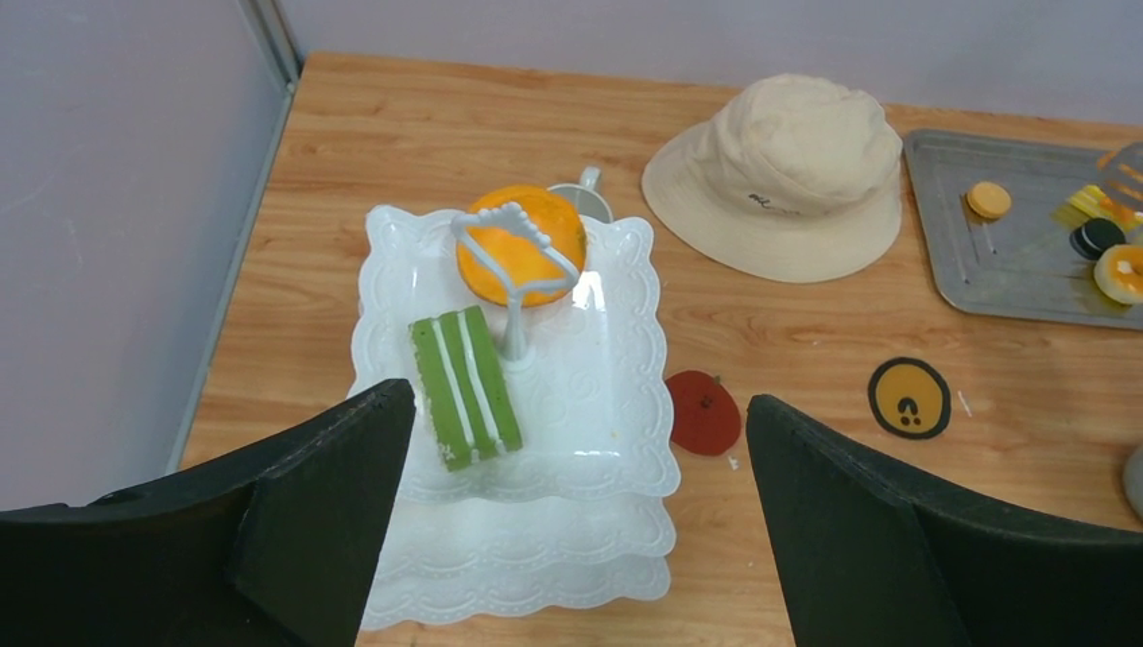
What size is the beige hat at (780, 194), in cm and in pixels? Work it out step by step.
Real size ≈ 21.6 cm
Endpoints: (700, 251), (885, 122)
Size in pixels = √((885 - 700)² + (251 - 122)²) = 226 px
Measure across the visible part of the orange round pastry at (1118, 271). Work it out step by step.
Real size ≈ 6.4 cm
Endpoints: (1118, 245), (1118, 302)
Size in pixels = 302 - 245 = 57 px
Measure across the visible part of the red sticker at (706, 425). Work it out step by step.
Real size ≈ 7.9 cm
Endpoints: (701, 372), (709, 455)
Size in pixels = √((709 - 701)² + (455 - 372)²) = 83 px
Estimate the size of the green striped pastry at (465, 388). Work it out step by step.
Real size ≈ 6.4 cm
Endpoints: (446, 314), (483, 458)
Size in pixels = √((483 - 446)² + (458 - 314)²) = 149 px
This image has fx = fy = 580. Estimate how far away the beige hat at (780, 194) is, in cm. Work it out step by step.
Depth = focal length · real size / size in pixels = 580 · 21.6 / 226 = 55.4 cm
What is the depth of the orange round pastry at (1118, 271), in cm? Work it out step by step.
Depth = focal length · real size / size in pixels = 580 · 6.4 / 57 = 65.1 cm
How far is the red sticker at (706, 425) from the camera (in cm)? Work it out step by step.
Depth = focal length · real size / size in pixels = 580 · 7.9 / 83 = 55.2 cm
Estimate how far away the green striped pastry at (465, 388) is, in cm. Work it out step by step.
Depth = focal length · real size / size in pixels = 580 · 6.4 / 149 = 24.9 cm
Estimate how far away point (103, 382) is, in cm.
44.5
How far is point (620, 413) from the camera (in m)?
0.27
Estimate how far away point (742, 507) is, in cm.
51.3
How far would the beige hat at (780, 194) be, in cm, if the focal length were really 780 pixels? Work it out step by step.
Depth = focal length · real size / size in pixels = 780 · 21.6 / 226 = 74.5 cm
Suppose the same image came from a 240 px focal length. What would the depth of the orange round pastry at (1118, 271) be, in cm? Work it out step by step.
Depth = focal length · real size / size in pixels = 240 · 6.4 / 57 = 26.9 cm
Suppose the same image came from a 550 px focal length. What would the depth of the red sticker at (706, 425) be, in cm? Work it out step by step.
Depth = focal length · real size / size in pixels = 550 · 7.9 / 83 = 52.3 cm
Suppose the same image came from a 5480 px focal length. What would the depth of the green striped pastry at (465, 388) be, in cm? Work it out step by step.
Depth = focal length · real size / size in pixels = 5480 · 6.4 / 149 = 235.4 cm
